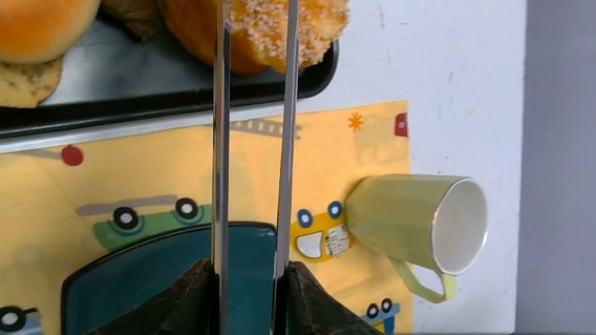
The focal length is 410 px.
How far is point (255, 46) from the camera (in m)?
0.253
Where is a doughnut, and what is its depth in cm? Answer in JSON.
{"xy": [17, 22], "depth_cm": 19.3}
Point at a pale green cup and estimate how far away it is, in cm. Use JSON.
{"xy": [423, 220], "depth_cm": 32.3}
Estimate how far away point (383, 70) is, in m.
0.413
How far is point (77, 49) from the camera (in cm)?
26.4
